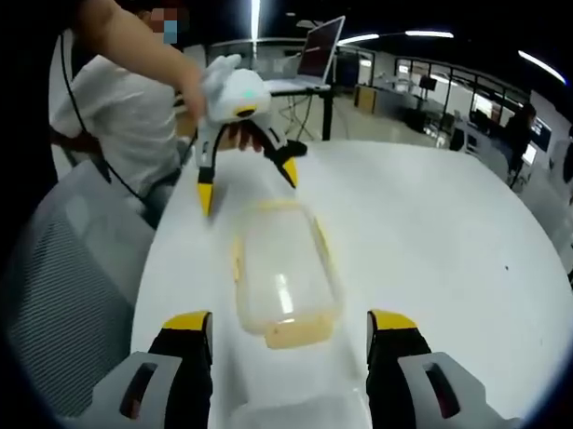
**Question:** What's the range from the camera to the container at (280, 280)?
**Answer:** 208 mm

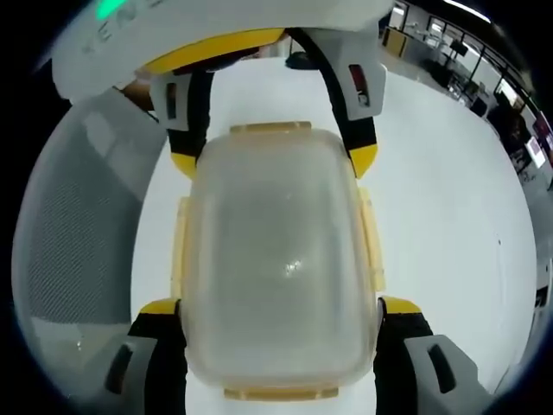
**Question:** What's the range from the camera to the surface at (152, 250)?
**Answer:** 167 mm

